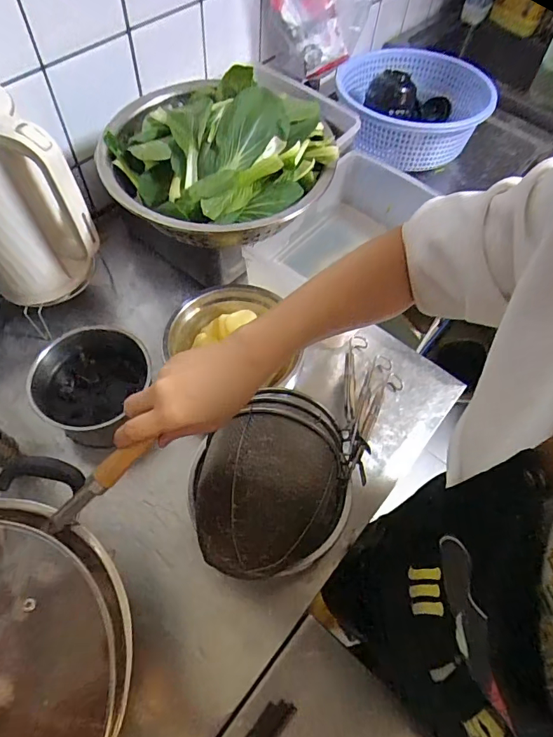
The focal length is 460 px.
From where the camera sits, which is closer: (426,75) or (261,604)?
(261,604)

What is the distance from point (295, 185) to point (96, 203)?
0.398 meters

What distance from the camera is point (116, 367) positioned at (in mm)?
629

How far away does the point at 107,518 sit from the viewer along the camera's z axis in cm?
58.3

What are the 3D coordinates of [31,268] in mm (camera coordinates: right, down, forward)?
(-333, -135, 620)

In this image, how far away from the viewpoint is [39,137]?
19.14 inches

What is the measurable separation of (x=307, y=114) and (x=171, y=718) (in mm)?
736

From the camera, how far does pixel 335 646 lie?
519mm

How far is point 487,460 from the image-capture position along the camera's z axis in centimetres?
30.2

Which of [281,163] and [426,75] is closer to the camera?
[281,163]

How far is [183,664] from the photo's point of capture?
520 mm

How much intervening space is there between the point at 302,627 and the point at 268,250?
0.574m

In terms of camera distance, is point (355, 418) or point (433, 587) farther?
point (355, 418)

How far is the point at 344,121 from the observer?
0.783 metres

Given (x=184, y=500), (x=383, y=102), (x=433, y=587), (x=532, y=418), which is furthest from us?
(x=383, y=102)

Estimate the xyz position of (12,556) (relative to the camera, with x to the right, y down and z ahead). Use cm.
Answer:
(-25.6, 18.3, 44.5)

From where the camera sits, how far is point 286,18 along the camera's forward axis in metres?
0.800

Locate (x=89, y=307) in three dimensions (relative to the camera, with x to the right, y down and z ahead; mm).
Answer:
(-317, -103, 773)

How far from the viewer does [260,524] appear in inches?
16.93

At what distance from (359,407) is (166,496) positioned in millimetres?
284

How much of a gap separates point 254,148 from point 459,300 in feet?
1.111

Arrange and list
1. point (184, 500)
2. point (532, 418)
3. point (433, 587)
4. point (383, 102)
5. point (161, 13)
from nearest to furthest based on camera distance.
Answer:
point (532, 418), point (433, 587), point (184, 500), point (161, 13), point (383, 102)

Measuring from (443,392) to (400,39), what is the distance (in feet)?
3.176
